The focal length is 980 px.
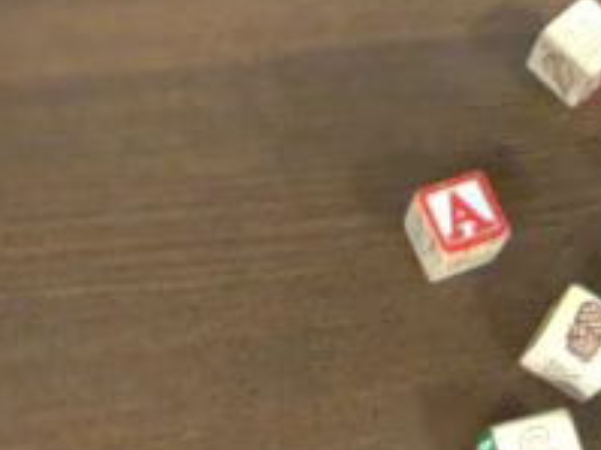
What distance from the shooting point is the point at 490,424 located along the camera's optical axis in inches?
15.17

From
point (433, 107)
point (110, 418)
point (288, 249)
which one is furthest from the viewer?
point (433, 107)

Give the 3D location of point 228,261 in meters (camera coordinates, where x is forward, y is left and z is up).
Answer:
(0.409, 0.029, -0.015)

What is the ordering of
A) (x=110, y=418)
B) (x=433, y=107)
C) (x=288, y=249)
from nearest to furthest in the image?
(x=110, y=418)
(x=288, y=249)
(x=433, y=107)

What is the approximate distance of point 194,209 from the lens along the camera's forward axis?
0.42 m

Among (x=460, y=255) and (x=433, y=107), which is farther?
(x=433, y=107)

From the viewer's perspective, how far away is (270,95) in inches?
17.43

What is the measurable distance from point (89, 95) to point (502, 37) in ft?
0.63

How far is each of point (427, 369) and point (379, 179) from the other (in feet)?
0.29

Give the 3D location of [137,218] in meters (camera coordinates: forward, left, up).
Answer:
(0.415, 0.067, 0.002)

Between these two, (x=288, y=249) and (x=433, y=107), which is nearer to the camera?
(x=288, y=249)

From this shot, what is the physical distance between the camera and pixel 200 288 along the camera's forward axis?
1.322 feet

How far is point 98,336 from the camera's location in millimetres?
392

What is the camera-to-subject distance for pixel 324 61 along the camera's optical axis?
45.2cm

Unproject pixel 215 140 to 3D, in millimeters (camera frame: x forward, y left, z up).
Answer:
(432, 36, 36)

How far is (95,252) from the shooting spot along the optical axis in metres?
0.41

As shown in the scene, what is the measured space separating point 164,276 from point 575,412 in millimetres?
176

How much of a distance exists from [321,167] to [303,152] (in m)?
0.01

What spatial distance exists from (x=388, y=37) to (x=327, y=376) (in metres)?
0.17

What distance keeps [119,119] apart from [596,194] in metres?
0.21

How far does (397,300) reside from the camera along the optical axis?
40.5 centimetres

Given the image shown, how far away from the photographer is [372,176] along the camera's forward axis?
42.9cm
